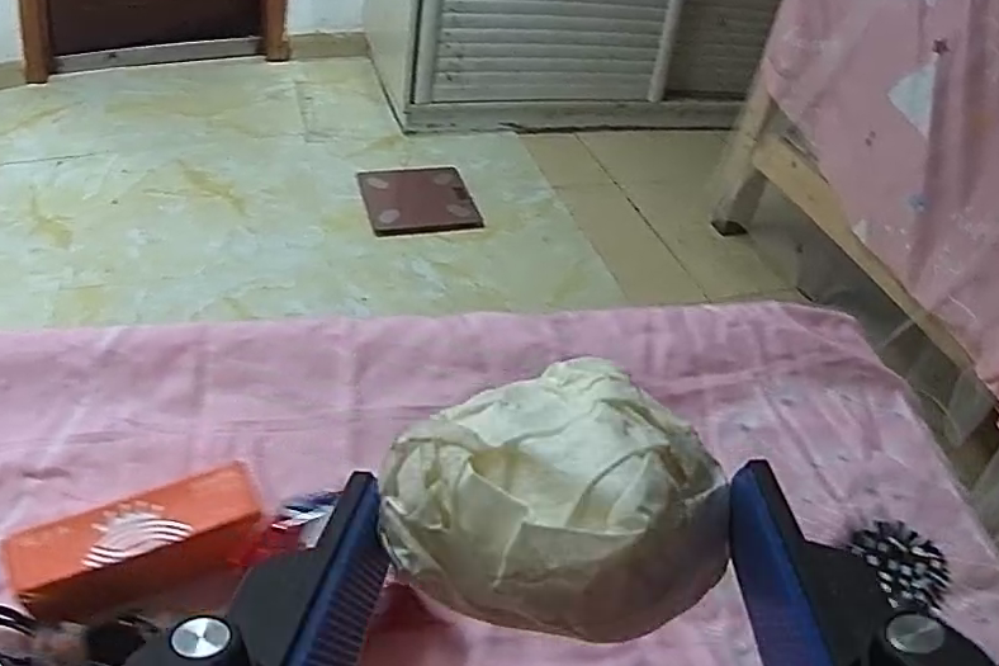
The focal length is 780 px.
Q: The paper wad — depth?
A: ~0.092 m
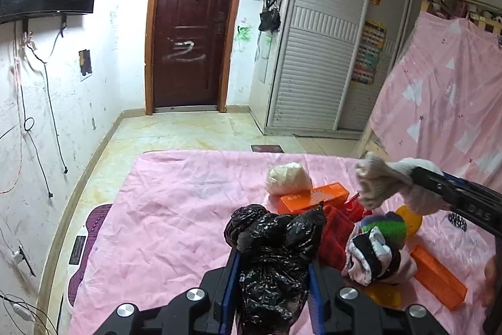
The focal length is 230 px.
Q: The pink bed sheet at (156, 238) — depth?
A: ~0.208 m
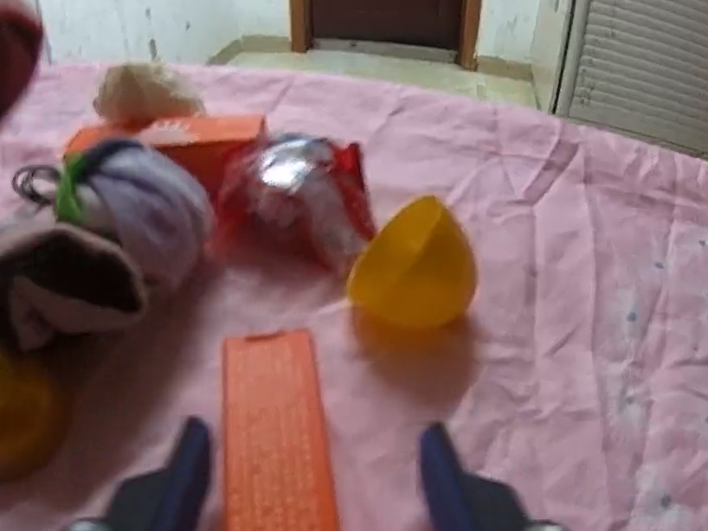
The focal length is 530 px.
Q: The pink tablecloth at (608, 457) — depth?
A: ~0.131 m
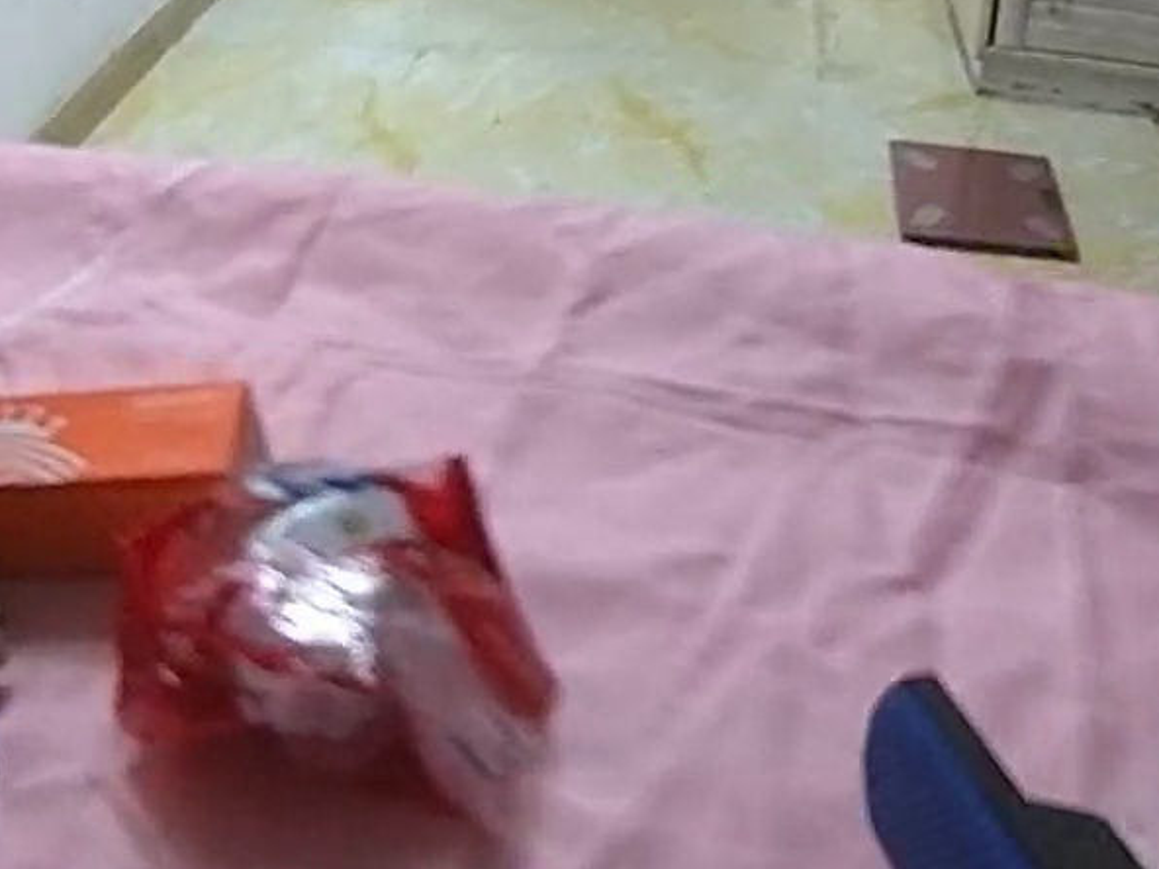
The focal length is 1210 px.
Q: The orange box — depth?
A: ~0.200 m
